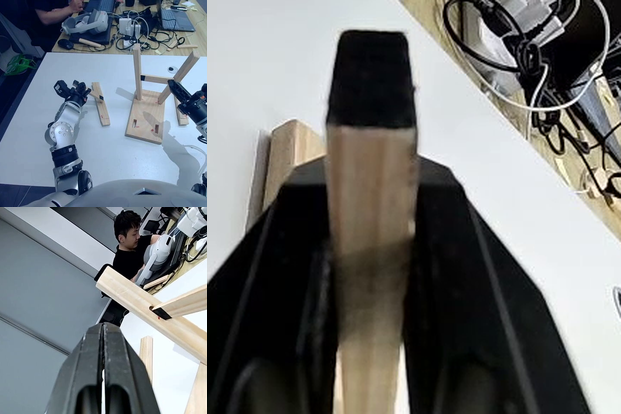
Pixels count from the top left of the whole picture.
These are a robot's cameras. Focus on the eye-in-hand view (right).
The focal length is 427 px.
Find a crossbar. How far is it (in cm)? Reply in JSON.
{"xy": [373, 228], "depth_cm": 6.3}
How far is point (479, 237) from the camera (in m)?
0.07
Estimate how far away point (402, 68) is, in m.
0.07
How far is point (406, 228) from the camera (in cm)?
6.3
